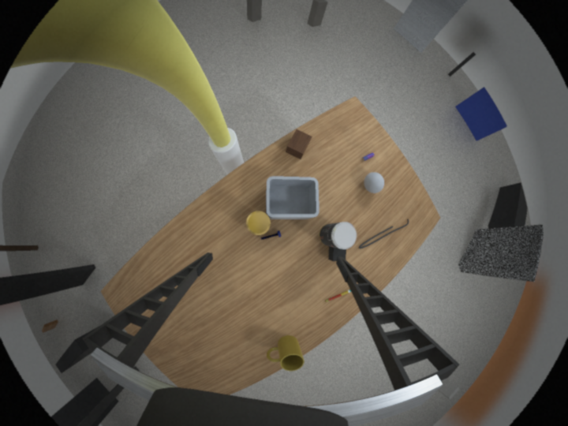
Comparing the pen at pixel (338, 296) with the mug at pixel (287, 349), the nearer to the camera is the mug.
Comparing the can at pixel (258, 222) with the block at pixel (336, 253), the nearer to the camera is the can.
Comparing point (211, 318) with point (219, 23), the nearer to the camera is point (211, 318).
Comparing point (402, 178) with point (138, 115), the nearer to the camera is point (402, 178).
